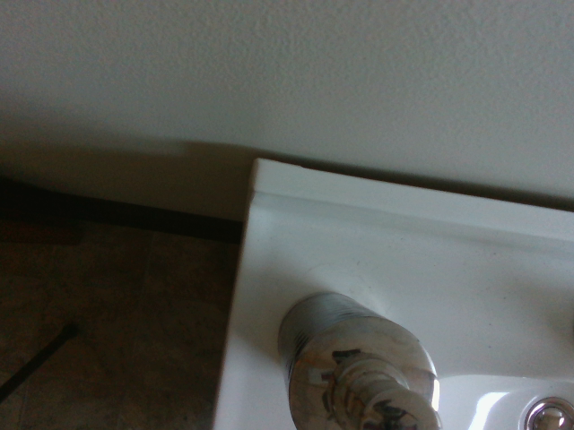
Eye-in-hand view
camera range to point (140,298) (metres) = 1.127
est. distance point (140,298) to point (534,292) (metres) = 0.901
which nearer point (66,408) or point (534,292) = point (534,292)
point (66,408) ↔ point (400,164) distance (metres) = 1.046
